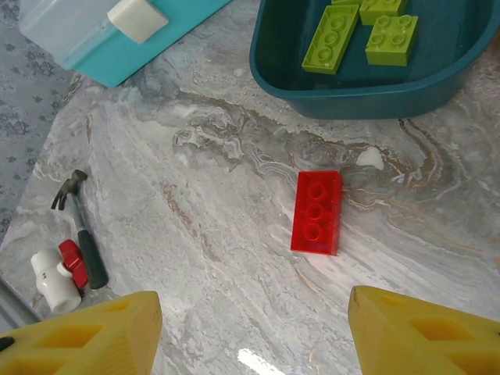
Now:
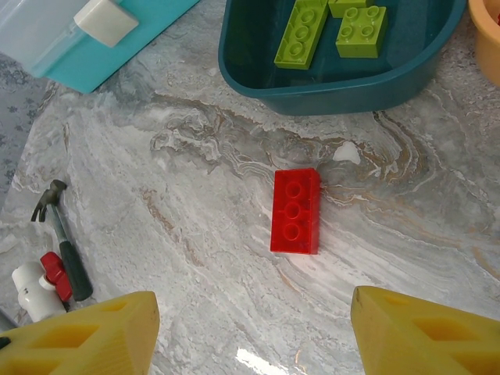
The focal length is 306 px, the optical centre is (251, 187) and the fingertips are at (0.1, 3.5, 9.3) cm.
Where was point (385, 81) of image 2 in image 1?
[414, 89]
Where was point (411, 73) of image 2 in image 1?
[443, 83]
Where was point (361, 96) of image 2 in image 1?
[388, 103]
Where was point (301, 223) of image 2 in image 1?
[322, 225]
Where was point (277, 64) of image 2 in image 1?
[305, 67]
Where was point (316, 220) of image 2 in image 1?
[337, 222]
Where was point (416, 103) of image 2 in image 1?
[442, 112]
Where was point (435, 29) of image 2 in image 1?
[467, 41]
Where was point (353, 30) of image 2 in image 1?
[384, 38]
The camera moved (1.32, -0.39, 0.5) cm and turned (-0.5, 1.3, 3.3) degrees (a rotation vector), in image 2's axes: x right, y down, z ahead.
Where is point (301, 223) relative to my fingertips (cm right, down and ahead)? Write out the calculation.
Match in image 1: (322, 225)
Lens distortion: small
Corrected for the turn = (322, 225) rotated by (0.5, -1.3, -3.3) degrees = (317, 218)
Parallax in x = 317 - 301 = 16 px
Pixels from centre = 317 - 251 = 66 px
Depth = (focal length × move right - pixels from centre × move ahead) / parallax = (306 × 1.32 - 66 × 0.5) / 16 = (403.92 - 33) / 16 = 370.92 / 16 = 23.2 cm
Right of the camera = (x - centre x) × depth / focal length = (301 - 251) × 23.2 / 306 = 3.8 cm
Down from the camera = (y - centre y) × depth / focal length = (223 - 187) × 23.2 / 306 = 2.7 cm
Offset = (right, down, depth) - fingertips = (3.8, 2.7, 23.2) - (0.1, 3.5, 9.3) = (3.7, -0.8, 13.9) cm
If I closed now, would that point be between the fingertips? no
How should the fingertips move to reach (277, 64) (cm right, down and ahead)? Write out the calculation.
Match in image 1: (305, 67)
Lens distortion: small
Corrected for the turn = (305, 67) rotated by (0.5, -1.3, -3.3) degrees = (291, 62)
Parallax in x = 291 - 277 = 14 px
Pixels from centre = 291 - 251 = 40 px
Depth = (focal length × move right - pixels from centre × move ahead) / parallax = (306 × 1.32 - 40 × 0.5) / 14 = (403.92 - 20) / 14 = 383.92 / 14 = 27.4 cm
Right of the camera = (x - centre x) × depth / focal length = (277 - 251) × 27.4 / 306 = 2.3 cm
Down from the camera = (y - centre y) × depth / focal length = (64 - 187) × 27.4 / 306 = -11.0 cm
Offset = (right, down, depth) - fingertips = (2.3, -11.0, 27.4) - (0.1, 3.5, 9.3) = (2.2, -14.5, 18.1) cm
If I closed now, would that point be between the fingertips? no
